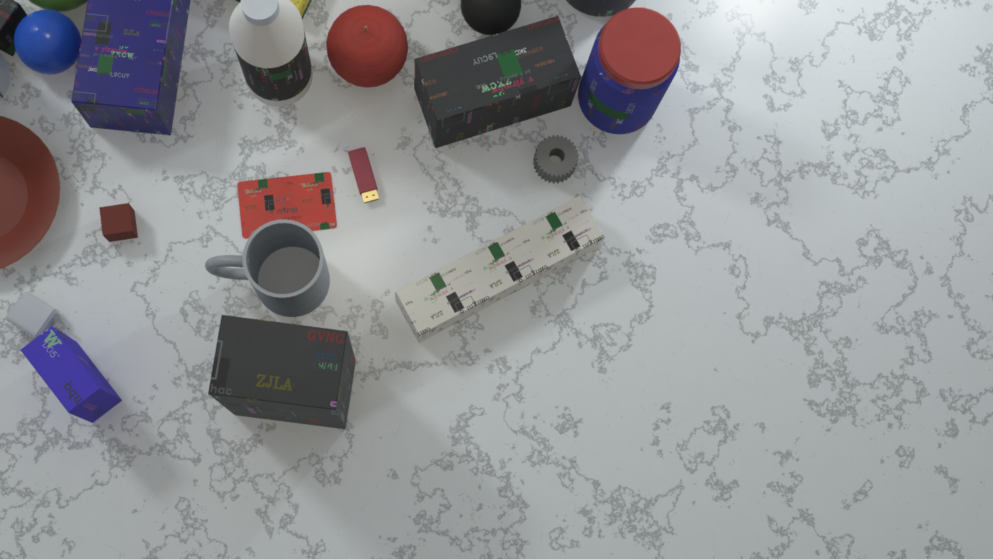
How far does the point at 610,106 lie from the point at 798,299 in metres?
0.251

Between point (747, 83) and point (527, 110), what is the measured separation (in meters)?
0.221

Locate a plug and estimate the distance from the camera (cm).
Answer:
(364, 174), 116.7 cm

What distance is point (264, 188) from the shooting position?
116.8 cm

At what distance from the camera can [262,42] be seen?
41.84 inches

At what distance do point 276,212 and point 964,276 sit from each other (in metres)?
0.641

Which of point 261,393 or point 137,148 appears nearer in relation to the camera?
point 261,393

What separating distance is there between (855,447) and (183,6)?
0.733 meters

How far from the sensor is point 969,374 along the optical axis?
1.175 m

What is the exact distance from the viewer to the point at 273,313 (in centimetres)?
114.5

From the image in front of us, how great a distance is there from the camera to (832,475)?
1.147 m

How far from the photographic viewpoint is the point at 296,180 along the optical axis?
1172mm

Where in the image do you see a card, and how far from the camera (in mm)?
(287, 201), 1167 mm

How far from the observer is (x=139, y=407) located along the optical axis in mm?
1120

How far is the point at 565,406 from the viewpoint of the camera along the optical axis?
1.145m

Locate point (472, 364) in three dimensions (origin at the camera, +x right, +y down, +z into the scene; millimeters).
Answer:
(-21, 77, 1147)

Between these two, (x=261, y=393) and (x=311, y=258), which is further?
(x=311, y=258)

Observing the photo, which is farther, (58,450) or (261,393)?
(58,450)

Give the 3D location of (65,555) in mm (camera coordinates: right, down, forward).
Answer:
(-367, 235, 1090)
